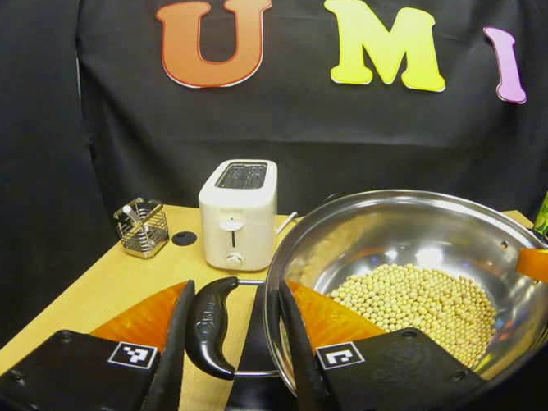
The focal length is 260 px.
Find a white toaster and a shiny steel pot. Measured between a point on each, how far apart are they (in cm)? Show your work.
White toaster: at (239, 213), depth: about 37.3 cm
Shiny steel pot: at (418, 239), depth: about 20.5 cm
Offset across the image: about 17.7 cm
Depth offset = 37.3 - 20.5 = 16.8 cm
Distance = sqrt(offset across the image^2 + depth offset^2) = sqrt(17.7^2 + 16.8^2) = 24.4 cm
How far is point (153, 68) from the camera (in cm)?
61.9
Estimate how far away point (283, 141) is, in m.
0.65
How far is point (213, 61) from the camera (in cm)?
61.5
